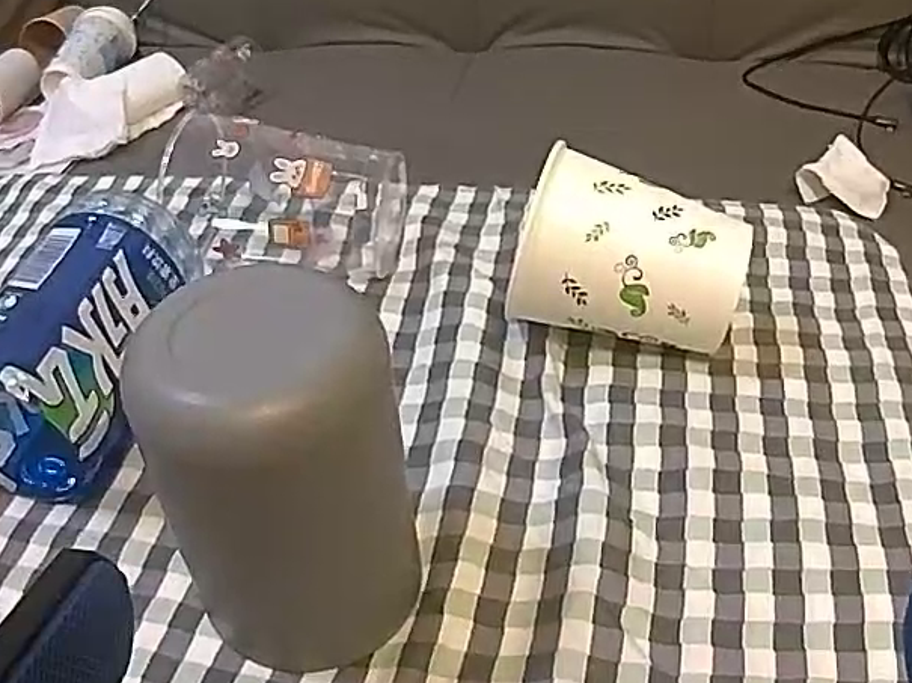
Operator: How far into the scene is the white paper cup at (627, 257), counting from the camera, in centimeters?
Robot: 33.1 cm
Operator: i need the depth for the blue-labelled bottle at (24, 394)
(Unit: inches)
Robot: 10.4 in
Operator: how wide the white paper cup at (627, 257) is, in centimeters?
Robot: 5.7 cm
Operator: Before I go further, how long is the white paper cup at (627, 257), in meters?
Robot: 0.082 m
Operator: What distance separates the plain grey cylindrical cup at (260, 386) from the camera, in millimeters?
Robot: 205 mm
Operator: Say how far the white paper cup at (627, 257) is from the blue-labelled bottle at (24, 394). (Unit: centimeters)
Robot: 21.1 cm
